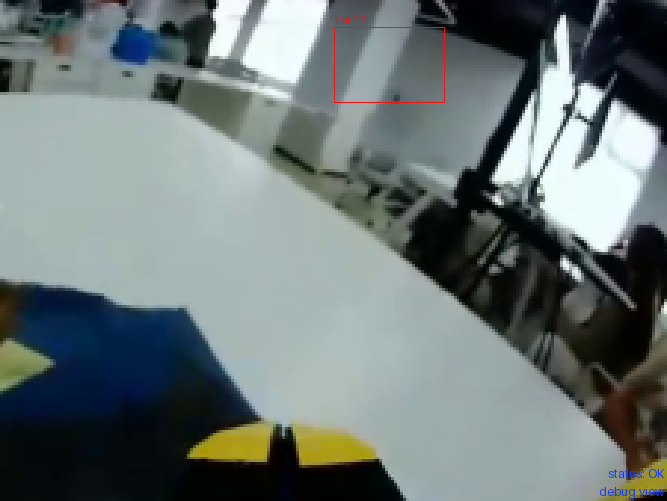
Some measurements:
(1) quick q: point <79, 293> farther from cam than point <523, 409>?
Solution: Nope
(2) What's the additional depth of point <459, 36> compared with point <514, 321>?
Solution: 2.282 m
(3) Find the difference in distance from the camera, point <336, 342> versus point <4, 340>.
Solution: 0.142 m
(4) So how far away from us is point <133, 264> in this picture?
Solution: 0.232 m
